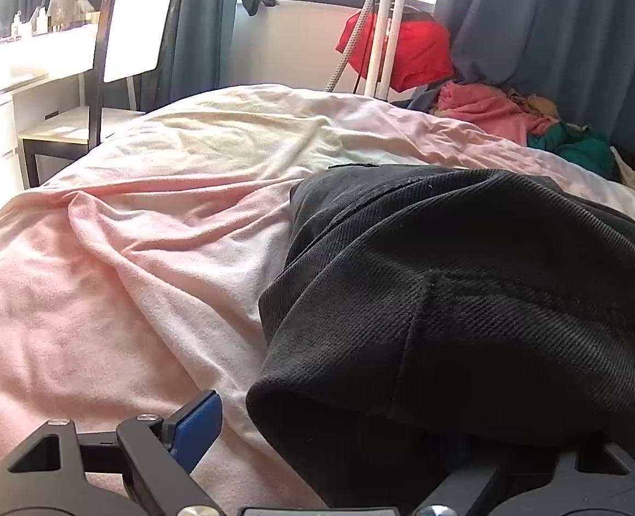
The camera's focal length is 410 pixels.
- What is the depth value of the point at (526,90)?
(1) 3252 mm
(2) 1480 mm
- 2
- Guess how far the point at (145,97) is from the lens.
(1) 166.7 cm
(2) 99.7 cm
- 1
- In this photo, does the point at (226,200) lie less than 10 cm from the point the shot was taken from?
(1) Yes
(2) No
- 2
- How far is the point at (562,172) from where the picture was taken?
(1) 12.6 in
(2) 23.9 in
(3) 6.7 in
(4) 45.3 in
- 2
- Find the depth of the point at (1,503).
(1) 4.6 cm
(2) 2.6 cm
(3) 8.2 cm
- 1
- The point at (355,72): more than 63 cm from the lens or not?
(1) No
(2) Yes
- 2
